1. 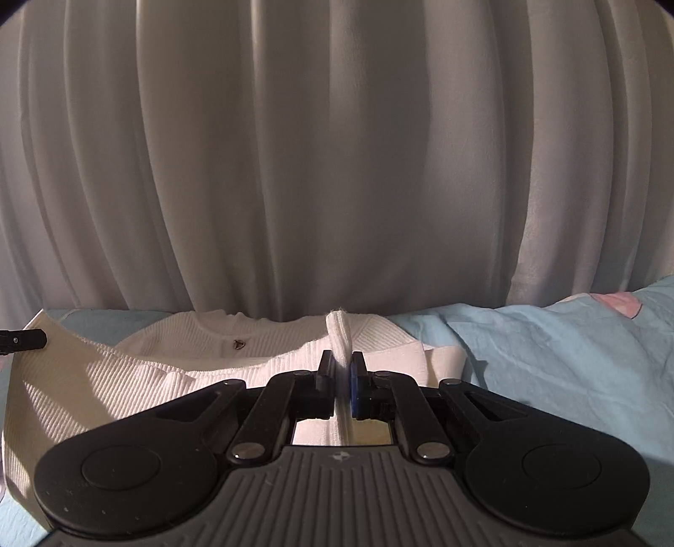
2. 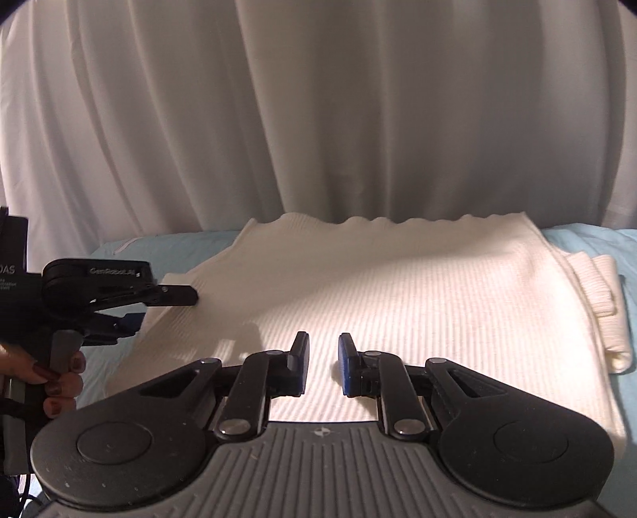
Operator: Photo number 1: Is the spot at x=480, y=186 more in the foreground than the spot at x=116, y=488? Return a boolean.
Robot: false
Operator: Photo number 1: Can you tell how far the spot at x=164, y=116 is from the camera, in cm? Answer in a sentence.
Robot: I'd estimate 32.0 cm.
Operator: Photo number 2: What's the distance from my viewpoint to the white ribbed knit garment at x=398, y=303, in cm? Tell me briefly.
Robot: Roughly 20.9 cm from the viewpoint.
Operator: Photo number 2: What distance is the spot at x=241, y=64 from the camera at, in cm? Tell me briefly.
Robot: About 32.8 cm from the camera.
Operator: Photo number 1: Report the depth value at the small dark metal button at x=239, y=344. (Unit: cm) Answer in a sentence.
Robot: It's about 35.1 cm away.
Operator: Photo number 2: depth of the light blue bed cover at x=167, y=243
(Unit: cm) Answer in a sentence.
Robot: The camera is 43.0 cm from the light blue bed cover at x=167, y=243.
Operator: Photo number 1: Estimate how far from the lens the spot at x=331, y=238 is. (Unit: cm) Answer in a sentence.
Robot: It's roughly 42.5 cm from the lens.
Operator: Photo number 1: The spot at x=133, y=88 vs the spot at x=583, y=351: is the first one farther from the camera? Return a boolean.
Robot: true
